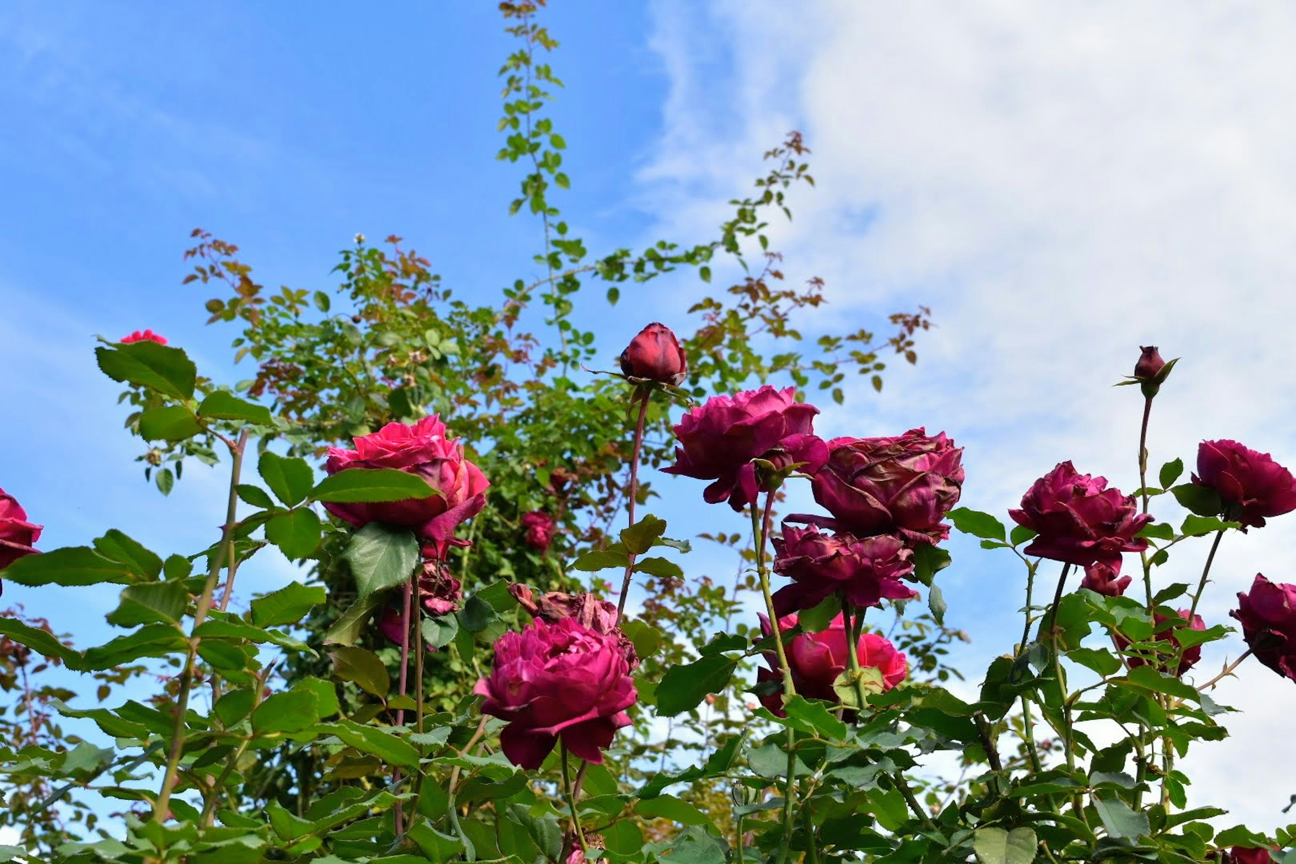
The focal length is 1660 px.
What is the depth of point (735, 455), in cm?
96.2
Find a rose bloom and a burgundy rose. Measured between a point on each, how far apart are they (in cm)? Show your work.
Rose bloom: at (889, 486), depth ~ 94.8 cm
Burgundy rose: at (421, 463), depth ~ 93.5 cm
Difference across the image ~ 26.6 cm
Depth difference = 94.8 - 93.5 = 1.3 cm
Straight-line distance = sqrt(difference across the image**2 + depth difference**2) = sqrt(26.6**2 + 1.3**2) = 26.6 cm
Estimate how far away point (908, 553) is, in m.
0.94
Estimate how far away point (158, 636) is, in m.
0.79
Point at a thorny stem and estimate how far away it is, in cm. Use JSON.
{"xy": [192, 650], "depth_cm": 79.8}
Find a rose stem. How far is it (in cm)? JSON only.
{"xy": [632, 491], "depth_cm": 107.3}
